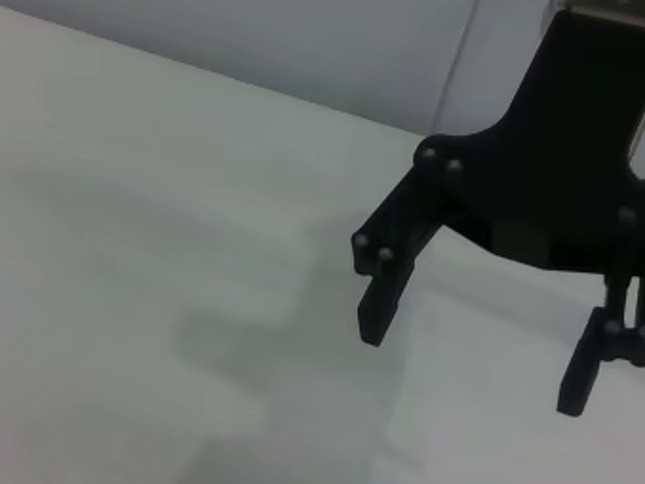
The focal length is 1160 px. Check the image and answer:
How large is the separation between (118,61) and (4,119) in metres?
0.16

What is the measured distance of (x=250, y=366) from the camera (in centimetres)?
56.2

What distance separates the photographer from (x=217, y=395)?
0.53m

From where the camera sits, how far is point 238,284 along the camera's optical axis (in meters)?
0.63

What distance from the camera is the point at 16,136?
28.15 inches

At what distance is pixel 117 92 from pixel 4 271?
0.28 m

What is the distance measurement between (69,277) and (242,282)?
98 millimetres

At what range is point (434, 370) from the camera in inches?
24.01

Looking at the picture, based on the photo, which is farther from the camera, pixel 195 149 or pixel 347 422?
pixel 195 149

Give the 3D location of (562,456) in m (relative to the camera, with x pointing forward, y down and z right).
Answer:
(0.576, 0.104, 0.116)

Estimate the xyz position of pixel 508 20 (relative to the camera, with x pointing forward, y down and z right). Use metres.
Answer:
(0.912, -0.168, 0.140)

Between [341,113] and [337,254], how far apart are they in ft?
0.78

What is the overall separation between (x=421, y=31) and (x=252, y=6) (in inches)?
5.30

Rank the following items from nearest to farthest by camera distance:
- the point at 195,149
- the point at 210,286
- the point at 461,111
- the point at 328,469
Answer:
the point at 328,469
the point at 210,286
the point at 195,149
the point at 461,111

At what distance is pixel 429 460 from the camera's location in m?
0.54

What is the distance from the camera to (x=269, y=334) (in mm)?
593

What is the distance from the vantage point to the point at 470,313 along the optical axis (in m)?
0.68

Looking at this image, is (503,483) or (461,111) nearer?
(503,483)

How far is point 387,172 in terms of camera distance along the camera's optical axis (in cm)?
82.8

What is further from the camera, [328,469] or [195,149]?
[195,149]

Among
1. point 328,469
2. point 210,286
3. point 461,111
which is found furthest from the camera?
point 461,111

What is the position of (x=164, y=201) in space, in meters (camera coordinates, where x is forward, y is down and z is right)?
(0.692, -0.025, -0.095)

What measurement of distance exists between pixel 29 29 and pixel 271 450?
50.3 cm
